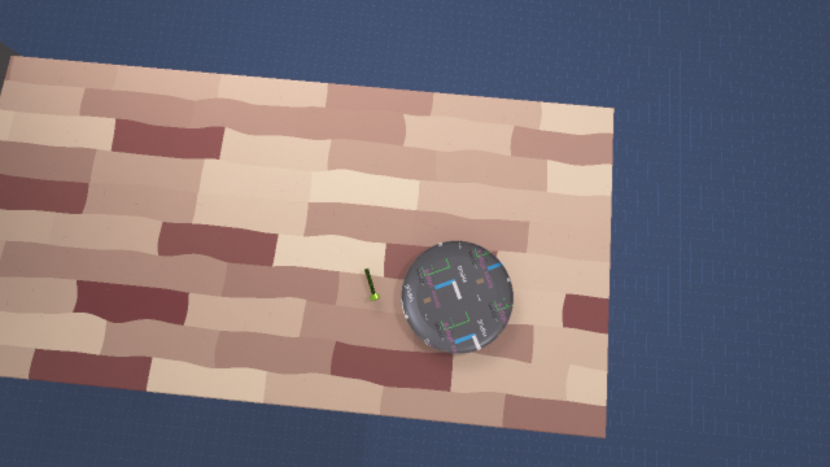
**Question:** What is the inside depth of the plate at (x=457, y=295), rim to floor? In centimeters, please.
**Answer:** 1.2

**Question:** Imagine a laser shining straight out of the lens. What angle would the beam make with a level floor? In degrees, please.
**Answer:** 80

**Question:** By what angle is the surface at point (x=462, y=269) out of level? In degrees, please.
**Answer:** 0

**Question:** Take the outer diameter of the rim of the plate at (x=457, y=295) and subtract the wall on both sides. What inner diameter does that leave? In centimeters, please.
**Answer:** 16.9

